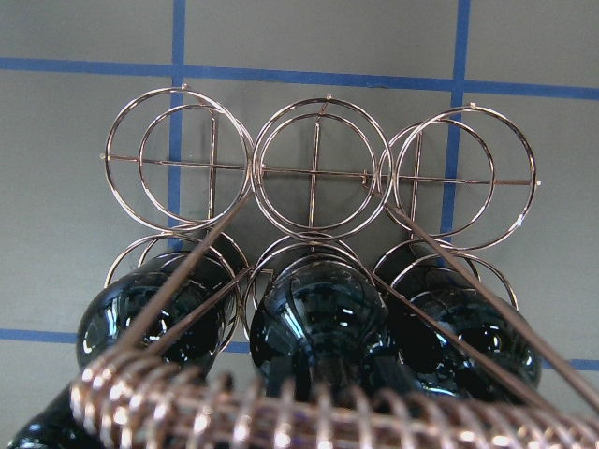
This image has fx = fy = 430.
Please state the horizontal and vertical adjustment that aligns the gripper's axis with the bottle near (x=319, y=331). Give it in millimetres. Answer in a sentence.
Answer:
The horizontal and vertical correction to target the bottle near (x=319, y=331) is 5 mm left and 14 mm up.
